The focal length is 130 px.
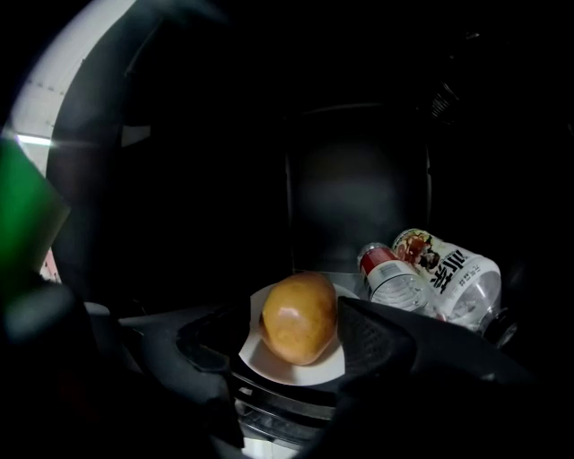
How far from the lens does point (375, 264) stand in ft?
0.513

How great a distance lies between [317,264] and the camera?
295 mm

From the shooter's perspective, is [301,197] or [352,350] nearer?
[352,350]

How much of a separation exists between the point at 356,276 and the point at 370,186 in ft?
0.579

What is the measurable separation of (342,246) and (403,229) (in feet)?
0.420

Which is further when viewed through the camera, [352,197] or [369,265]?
[352,197]

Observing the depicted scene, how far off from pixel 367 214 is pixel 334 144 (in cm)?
15.2

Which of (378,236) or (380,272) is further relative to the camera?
(378,236)

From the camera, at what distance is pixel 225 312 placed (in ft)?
0.212

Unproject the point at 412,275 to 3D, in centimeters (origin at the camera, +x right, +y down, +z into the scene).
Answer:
(12.8, 4.8, 11.0)

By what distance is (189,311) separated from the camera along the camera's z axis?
5.3 cm

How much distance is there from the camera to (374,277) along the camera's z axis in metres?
0.140

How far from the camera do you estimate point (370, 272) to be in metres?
0.153

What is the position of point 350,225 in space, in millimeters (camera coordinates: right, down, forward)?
(121, -9, 256)

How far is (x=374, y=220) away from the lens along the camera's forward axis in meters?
0.238

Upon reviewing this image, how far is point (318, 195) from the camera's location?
0.267m

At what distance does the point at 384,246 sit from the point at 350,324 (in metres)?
0.184

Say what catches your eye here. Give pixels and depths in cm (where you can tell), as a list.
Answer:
- small white plate (268, 366)
- golden bun (299, 316): 8.1 cm
